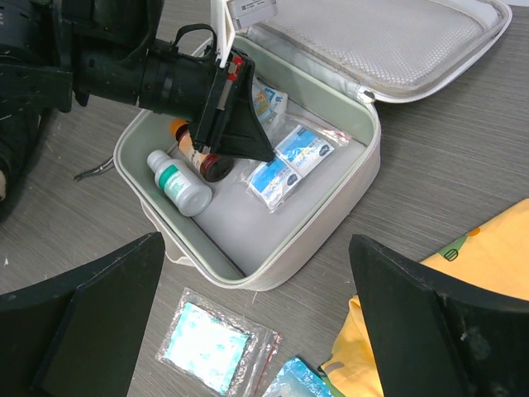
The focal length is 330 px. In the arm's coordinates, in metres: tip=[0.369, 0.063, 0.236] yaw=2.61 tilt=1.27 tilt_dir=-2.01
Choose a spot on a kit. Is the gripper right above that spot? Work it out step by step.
Kit: at (340, 57)
Going straight down, the gripper lands at: (319, 292)
Offset right in the image ≈ 0.050 m
Offset up in the image ≈ 0.211 m
Image right, in the arm's axes = (cos(yaw), sin(yaw)) = (cos(2.61), sin(2.61)) = (-0.862, 0.507)
Image up, in the arm's axes = (-sin(yaw), cos(yaw)) = (-0.507, -0.862)
Move = offset right × image right + offset up × image up = 0.050 × (-0.862, 0.507) + 0.211 × (-0.507, -0.862) = (-0.150, -0.157) m
Goal = tip + move = (0.369, 0.063) + (-0.150, -0.157) = (0.219, -0.094) m
Length of the move = √((-0.150)² + (-0.157)²) = 0.217 m
Lined up (within 0.02 m)? 0.217 ≥ 0.02, so no
